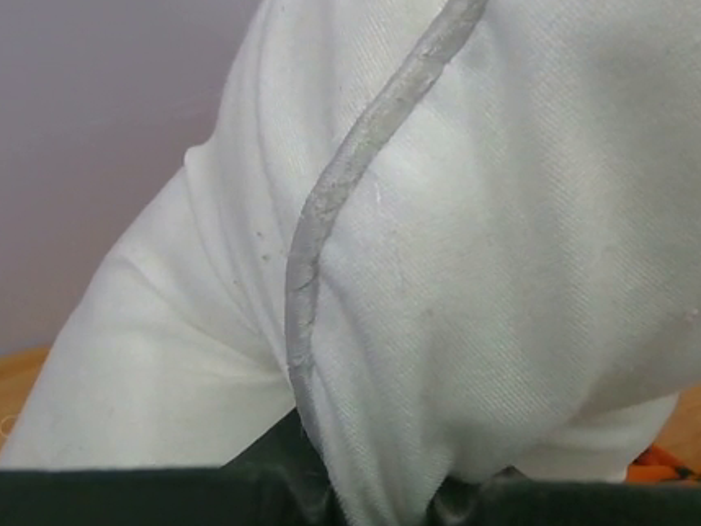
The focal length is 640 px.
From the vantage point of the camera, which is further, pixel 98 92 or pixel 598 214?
pixel 98 92

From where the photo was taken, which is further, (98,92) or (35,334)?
(35,334)

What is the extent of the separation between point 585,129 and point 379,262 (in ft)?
0.094

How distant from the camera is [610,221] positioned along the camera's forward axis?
0.074 meters

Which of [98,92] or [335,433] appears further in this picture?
[98,92]

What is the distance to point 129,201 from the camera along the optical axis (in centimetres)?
59.4

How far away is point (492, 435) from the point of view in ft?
0.260

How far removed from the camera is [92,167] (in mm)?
561

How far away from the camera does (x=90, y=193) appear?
1.896ft

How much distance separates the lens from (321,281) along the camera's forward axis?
0.080 metres

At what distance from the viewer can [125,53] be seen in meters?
0.504

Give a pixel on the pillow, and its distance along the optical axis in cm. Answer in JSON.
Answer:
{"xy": [543, 218], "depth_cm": 7.5}

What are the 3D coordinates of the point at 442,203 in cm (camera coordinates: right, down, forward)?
(1.1, -0.7, 7.7)

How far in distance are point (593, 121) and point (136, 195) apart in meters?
0.567

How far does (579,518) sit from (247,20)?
20.86 inches

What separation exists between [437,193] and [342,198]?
0.012 m

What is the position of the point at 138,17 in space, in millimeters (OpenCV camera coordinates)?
(-157, -182, 489)

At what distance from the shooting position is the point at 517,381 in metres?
0.078
